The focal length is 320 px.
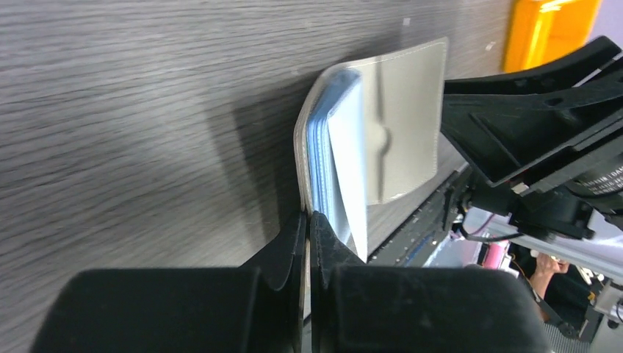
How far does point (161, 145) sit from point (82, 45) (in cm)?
3.8

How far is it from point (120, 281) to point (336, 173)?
0.12 m

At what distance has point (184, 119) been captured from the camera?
11.8 centimetres

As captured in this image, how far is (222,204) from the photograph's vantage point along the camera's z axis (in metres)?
0.14

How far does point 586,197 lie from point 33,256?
313mm

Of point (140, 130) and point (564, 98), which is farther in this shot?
point (564, 98)

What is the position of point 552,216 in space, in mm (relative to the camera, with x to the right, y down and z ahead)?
(303, 49, 396)

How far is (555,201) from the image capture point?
0.40 metres

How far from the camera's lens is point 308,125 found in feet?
0.42

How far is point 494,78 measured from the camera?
9.33 inches

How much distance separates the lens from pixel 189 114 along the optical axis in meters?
0.12

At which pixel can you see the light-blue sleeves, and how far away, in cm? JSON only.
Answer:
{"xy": [335, 173], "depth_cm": 14.7}

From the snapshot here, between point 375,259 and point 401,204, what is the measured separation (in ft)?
0.20

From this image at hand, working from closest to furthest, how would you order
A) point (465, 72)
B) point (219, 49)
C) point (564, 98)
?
1. point (219, 49)
2. point (564, 98)
3. point (465, 72)

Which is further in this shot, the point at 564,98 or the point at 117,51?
the point at 564,98

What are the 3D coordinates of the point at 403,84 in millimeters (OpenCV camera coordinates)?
(53, -54, 183)

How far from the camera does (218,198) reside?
0.14 meters

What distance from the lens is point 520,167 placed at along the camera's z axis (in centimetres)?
21.4
